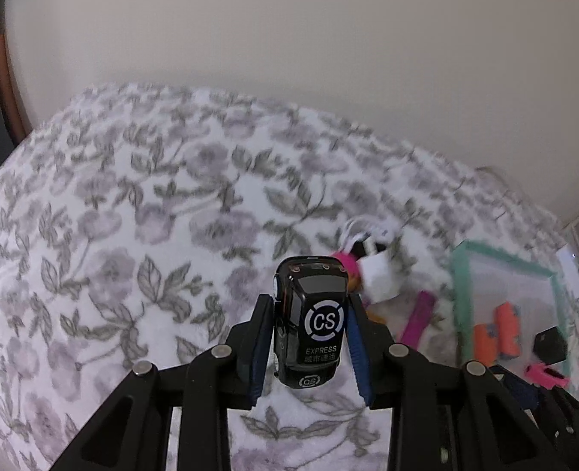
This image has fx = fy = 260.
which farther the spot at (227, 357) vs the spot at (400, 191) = spot at (400, 191)
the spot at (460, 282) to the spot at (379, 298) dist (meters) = 0.120
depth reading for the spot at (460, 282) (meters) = 0.253
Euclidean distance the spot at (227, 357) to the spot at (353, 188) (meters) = 0.296
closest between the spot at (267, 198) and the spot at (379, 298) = spot at (379, 298)
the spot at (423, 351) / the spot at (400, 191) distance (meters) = 0.217
